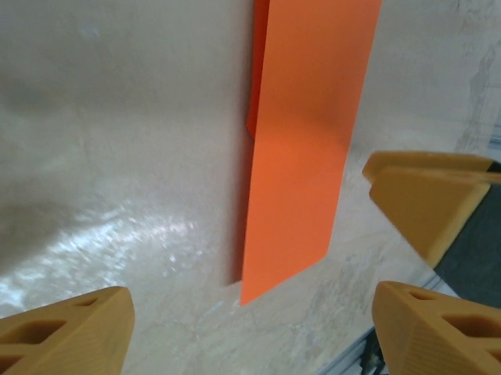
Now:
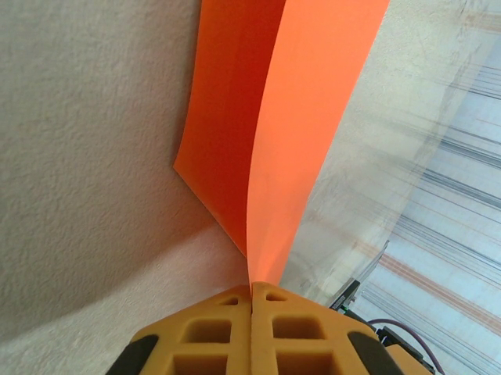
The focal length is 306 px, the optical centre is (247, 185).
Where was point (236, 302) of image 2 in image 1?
on the gripper
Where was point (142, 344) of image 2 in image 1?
on the gripper
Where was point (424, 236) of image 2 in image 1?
hidden
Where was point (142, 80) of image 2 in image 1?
[206, 44]
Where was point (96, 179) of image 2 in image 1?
[185, 99]
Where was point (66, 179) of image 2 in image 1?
[171, 95]
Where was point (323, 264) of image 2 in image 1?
[369, 244]
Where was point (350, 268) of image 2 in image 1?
[406, 266]
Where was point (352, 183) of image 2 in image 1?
hidden
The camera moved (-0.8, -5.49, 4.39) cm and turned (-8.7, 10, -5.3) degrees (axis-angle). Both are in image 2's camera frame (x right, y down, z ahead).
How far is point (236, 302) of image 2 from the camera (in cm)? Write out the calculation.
Same point in image 1: it moves with the camera, so can't triangulate
Depth by eye ≈ 8.0 cm
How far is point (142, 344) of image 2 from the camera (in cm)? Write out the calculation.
Same point in image 1: it moves with the camera, so can't triangulate
Depth by eye ≈ 6.0 cm
